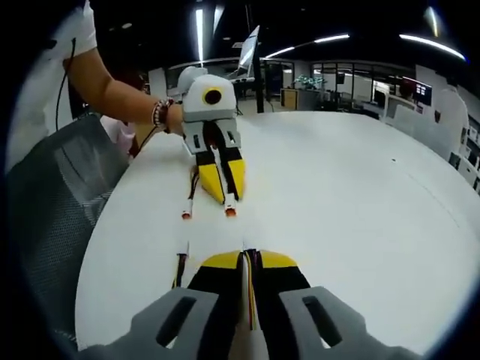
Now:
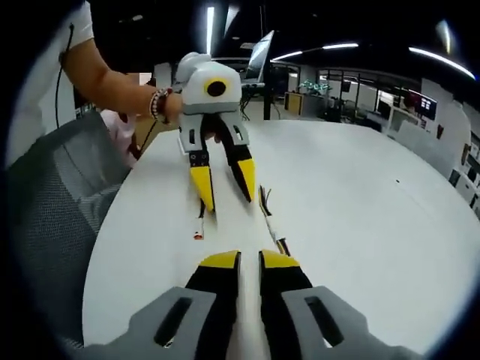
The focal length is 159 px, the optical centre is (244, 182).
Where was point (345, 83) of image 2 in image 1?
[339, 75]
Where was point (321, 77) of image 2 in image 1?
[315, 71]
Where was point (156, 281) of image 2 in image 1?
[147, 265]
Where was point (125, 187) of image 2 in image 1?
[122, 183]
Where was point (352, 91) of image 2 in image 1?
[347, 83]
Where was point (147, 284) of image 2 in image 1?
[139, 269]
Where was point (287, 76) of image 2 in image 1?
[281, 72]
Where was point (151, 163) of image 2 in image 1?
[147, 160]
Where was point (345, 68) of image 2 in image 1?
[338, 60]
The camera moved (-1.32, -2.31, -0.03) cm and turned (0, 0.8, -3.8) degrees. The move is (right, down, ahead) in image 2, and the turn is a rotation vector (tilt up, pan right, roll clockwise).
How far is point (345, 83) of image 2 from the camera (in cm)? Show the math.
Match in image 1: (339, 75)
Lens distortion: too large to triangulate
Depth ≈ 313.9 cm
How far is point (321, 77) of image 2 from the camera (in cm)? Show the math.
Match in image 1: (315, 71)
Lens distortion: too large to triangulate
Depth ≈ 423.0 cm
